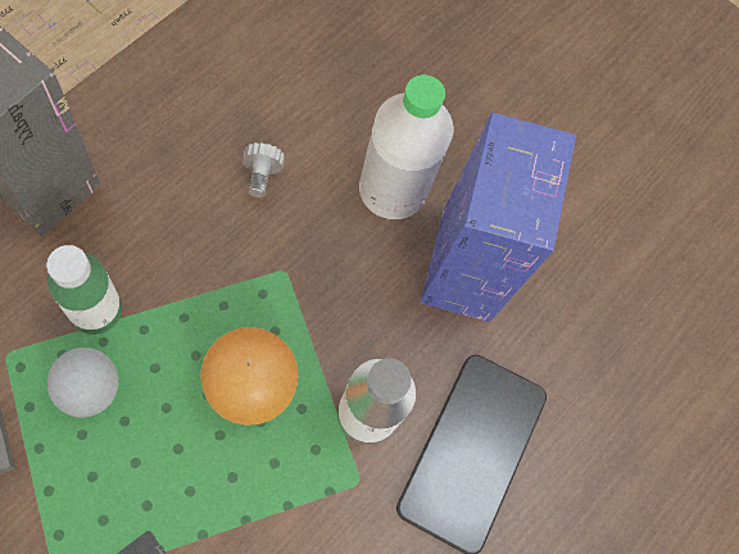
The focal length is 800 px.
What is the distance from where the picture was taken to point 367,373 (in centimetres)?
58.1

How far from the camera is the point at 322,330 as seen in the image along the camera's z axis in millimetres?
708

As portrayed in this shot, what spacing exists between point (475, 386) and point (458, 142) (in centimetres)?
24.3

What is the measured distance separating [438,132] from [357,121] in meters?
0.16

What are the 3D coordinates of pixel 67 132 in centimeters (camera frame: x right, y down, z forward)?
(-24.3, -11.7, 62.8)

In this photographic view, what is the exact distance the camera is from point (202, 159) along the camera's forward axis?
0.75m

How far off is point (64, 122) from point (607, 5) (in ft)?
1.88

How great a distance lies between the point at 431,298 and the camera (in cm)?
71.0

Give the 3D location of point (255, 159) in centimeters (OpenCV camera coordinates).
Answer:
(-10.4, -10.8, 73.0)

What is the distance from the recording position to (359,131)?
30.83 inches

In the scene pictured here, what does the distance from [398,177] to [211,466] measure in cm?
28.7

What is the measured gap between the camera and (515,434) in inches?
27.10

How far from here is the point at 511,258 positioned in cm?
60.1

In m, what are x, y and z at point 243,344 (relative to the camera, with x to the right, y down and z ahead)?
(-0.099, 0.053, 0.622)

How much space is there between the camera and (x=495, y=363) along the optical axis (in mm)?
710

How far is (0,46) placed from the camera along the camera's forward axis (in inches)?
22.29
